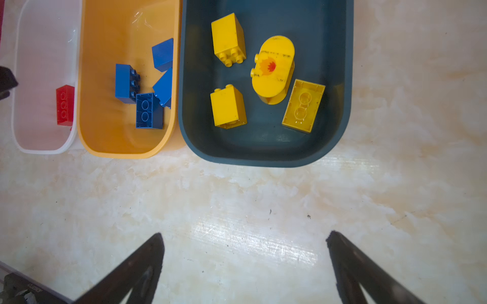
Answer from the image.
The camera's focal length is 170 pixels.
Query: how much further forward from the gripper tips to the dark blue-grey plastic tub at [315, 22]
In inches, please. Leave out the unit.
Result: 7.2
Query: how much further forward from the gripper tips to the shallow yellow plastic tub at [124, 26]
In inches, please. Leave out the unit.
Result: 10.9
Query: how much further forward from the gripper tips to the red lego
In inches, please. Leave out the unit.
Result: 10.2
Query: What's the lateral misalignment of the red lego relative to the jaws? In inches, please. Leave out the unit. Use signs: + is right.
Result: -12.8
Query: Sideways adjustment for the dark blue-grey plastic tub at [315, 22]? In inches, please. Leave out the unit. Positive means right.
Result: 3.4
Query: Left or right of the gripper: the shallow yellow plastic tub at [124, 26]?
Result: left
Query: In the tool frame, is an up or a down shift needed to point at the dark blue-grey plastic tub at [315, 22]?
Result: up
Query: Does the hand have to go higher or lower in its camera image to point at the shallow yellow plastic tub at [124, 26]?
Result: up
